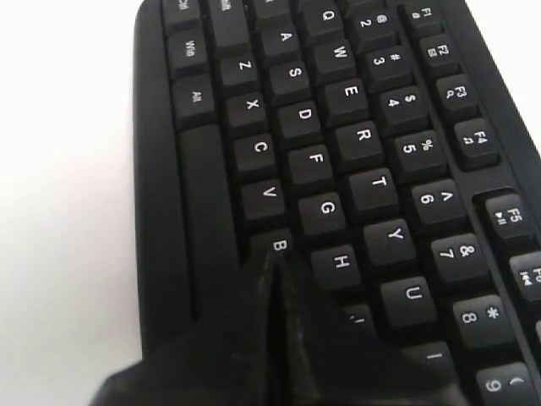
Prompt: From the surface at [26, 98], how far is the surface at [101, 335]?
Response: They're about 11.6 cm apart.

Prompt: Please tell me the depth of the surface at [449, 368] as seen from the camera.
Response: 11.9 cm.

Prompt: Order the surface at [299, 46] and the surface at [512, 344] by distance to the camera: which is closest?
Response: I'd say the surface at [512, 344].

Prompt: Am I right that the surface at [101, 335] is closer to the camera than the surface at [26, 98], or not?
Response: Yes.

